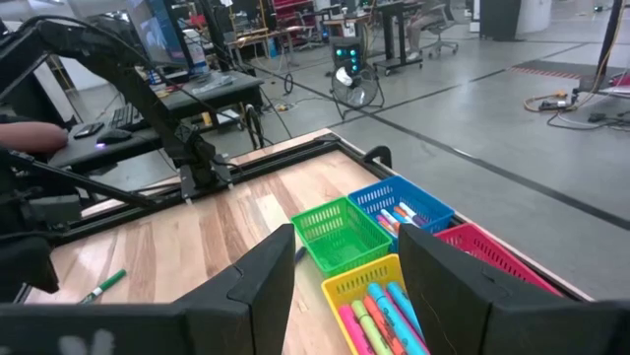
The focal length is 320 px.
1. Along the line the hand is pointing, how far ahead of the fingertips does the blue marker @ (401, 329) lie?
The blue marker @ (401, 329): 18.4 centimeters.
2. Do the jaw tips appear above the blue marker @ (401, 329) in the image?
Yes.
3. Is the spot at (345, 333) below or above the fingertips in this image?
The spot at (345, 333) appears below the fingertips in the image.
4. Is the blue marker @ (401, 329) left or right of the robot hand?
Looks like right.
